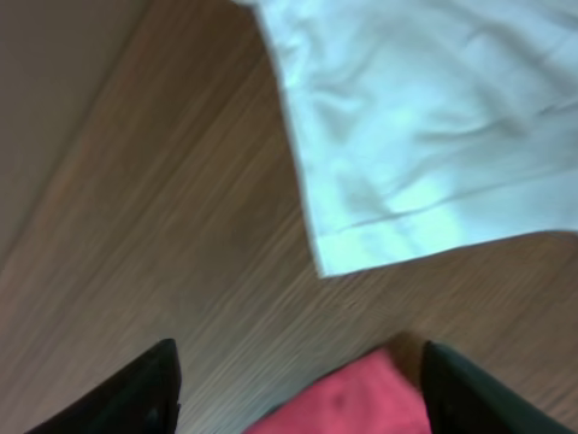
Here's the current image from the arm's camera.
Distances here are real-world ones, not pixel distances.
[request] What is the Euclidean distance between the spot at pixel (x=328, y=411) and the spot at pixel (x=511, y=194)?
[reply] around 13.6 centimeters
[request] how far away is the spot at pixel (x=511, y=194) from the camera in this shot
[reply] around 16.3 centimeters
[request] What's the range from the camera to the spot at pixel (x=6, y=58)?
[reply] around 27.2 centimeters
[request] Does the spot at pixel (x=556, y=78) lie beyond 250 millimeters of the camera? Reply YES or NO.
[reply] NO
